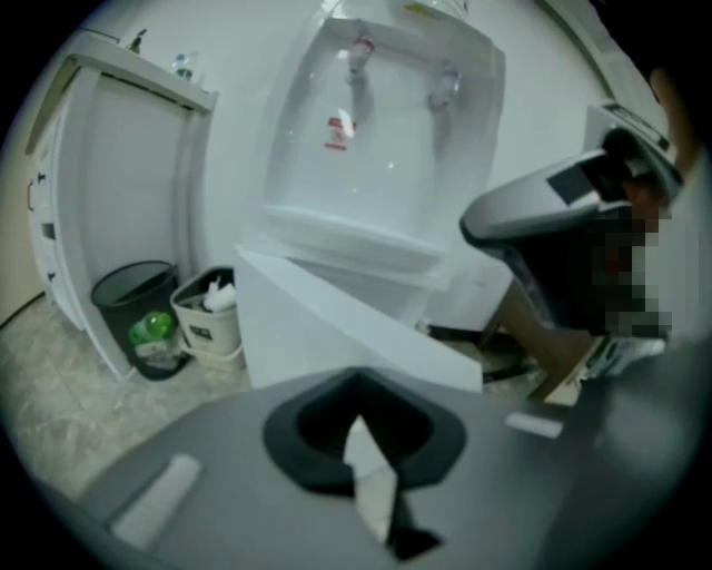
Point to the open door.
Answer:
(324, 323)

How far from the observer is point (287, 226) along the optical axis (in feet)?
0.578

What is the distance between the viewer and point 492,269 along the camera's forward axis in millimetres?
714

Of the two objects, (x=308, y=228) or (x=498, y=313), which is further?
(x=498, y=313)

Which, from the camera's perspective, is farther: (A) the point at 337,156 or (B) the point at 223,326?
(B) the point at 223,326

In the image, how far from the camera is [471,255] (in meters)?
0.671

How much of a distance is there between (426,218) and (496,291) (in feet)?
2.924

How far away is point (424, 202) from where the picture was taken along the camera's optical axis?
20.7 centimetres

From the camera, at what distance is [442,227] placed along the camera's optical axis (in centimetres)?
20.8

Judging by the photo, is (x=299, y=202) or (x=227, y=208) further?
(x=227, y=208)

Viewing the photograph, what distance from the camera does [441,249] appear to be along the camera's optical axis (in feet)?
0.669

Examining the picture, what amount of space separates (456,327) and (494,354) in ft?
1.349

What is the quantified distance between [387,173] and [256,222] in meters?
0.175

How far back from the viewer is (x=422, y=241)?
220mm

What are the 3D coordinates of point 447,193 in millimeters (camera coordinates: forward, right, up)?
(194, 121, 124)

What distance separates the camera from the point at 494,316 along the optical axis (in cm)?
84.7

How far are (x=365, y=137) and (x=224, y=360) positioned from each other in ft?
1.784

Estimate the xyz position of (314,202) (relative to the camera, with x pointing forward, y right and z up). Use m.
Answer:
(0.197, -0.055, 0.106)
